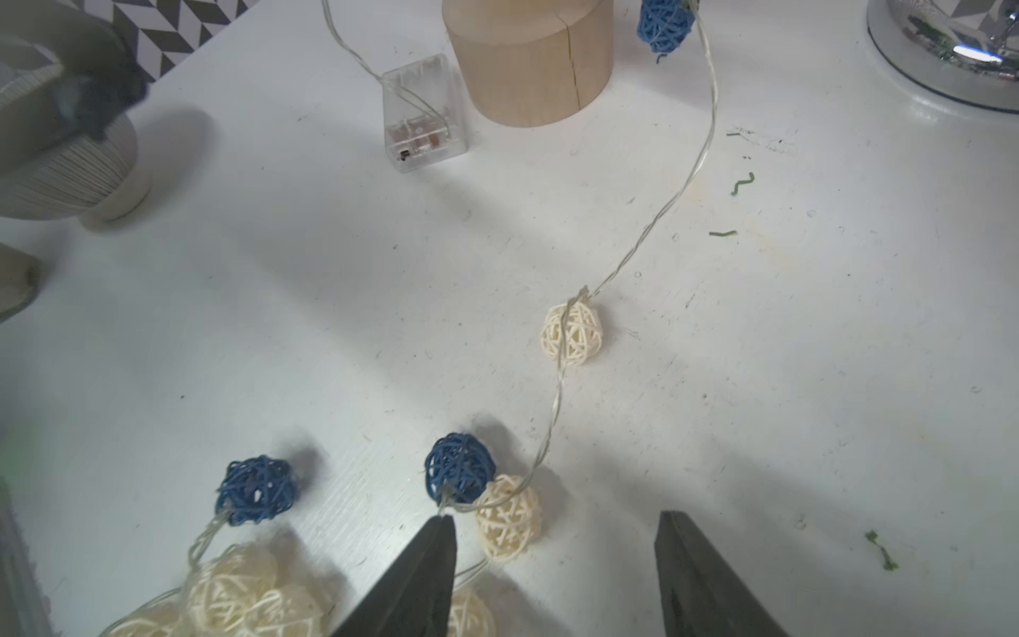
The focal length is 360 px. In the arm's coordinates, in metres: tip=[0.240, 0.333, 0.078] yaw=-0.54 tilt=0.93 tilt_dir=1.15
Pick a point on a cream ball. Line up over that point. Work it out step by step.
Cream ball: at (510, 521)
Going straight down, the gripper lands at: (541, 521)
Offset right in the image ≈ -0.013 m
Offset up in the image ≈ 0.000 m
Image right, in the arm's axes = (cos(yaw), sin(yaw)) = (cos(-0.54), sin(-0.54)) = (0.858, -0.514)
Image up, in the arm's axes = (-sin(yaw), cos(yaw)) = (0.514, 0.858)
Move = offset right × image right + offset up × image up = -0.013 × (0.858, -0.514) + 0.000 × (0.514, 0.858) = (-0.011, 0.007) m
Goal = tip + move = (0.240, 0.333) + (-0.011, 0.007) = (0.229, 0.340) m
Length of the move = √((-0.011)² + 0.007²) = 0.013 m
Lined up already (within 0.02 m)? 0.013 < 0.02, so yes
